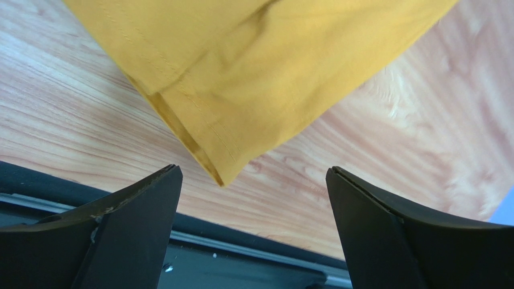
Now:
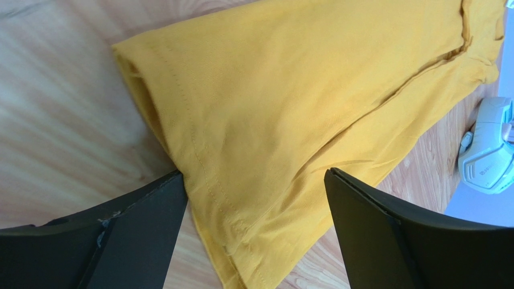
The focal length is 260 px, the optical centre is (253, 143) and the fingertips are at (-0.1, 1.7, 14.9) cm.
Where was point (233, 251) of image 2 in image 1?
[169, 100]
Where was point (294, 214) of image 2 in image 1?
[262, 69]
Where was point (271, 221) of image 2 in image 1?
[227, 76]
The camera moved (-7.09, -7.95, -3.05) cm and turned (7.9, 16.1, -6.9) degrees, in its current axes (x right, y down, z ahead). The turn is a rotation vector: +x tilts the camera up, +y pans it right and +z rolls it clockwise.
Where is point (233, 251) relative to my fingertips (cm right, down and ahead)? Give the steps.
Match in image 1: (169, 100)
Lens distortion: small
With the camera's turn undone = (169, 100) rotated by (-7.9, -16.1, 6.9) degrees = (85, 117)
Parallax in x = 85 − 233 = -148 px
Pixels from centre = 85 − 253 = -168 px
Depth = (focal length × move right − pixels from centre × move ahead) ÷ parallax = (260 × (-7.09) − (-168) × (-3.05)) ÷ (-148) = (-1843.4 − 512.4) ÷ (-148) = -2355.8 ÷ (-148) = 15.9 cm
Right of the camera = (x − centre x) × depth ÷ focal length = (233 − 253) × 15.9 ÷ 260 = -1.2 cm
Down from the camera = (y − centre y) × depth ÷ focal length = (251 − 143) × 15.9 ÷ 260 = 6.6 cm
From the fingertips = (right, down, depth) − fingertips = (-1.2, 6.6, 15.9) − (-0.1, 1.7, 14.9) = (-1.1, 4.9, 1.0) cm
Is that point where the fingertips would close? no
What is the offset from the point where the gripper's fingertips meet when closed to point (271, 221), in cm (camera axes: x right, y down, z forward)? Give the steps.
Match in image 1: (227, 76)
Lens distortion: small
With the camera's turn undone = (227, 76) rotated by (-7.9, -16.1, 6.9) degrees = (158, 103)
Parallax in y = 103 − 221 = -118 px
Pixels from centre = 103 − 143 = -40 px
Depth = (focal length × move down − pixels from centre × move ahead) ÷ parallax = (260 × (-7.95) − (-40) × (-3.05)) ÷ (-118) = (-2067 − 122) ÷ (-118) = -2189 ÷ (-118) = 18.6 cm
Right of the camera = (x − centre x) × depth ÷ focal length = (271 − 253) × 18.6 ÷ 260 = 1.3 cm
Down from the camera = (y − centre y) × depth ÷ focal length = (221 − 143) × 18.6 ÷ 260 = 5.6 cm
From the fingertips = (right, down, depth) − fingertips = (1.3, 5.6, 18.6) − (-0.1, 1.7, 14.9) = (1.4, 3.9, 3.7) cm
Is that point where the fingertips would close? no
